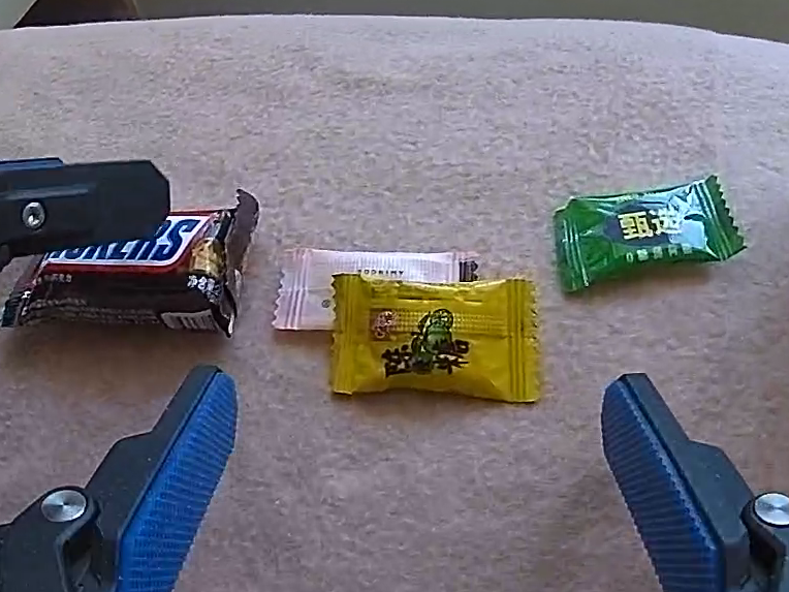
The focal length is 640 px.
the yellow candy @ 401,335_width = 2 centimeters
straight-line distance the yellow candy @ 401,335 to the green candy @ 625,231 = 6 centimeters
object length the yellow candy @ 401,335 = 5 centimeters
